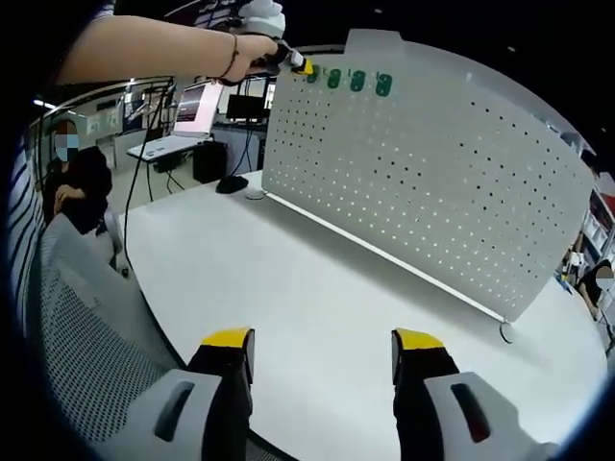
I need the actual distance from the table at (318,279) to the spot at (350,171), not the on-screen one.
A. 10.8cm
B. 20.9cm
B. 20.9cm

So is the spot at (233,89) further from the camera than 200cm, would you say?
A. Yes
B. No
A. Yes

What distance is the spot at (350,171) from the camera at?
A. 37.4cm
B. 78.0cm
A. 37.4cm

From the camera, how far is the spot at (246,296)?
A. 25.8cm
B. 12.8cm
A. 25.8cm

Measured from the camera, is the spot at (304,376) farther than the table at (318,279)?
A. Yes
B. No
B. No

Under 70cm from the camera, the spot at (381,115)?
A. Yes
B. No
A. Yes

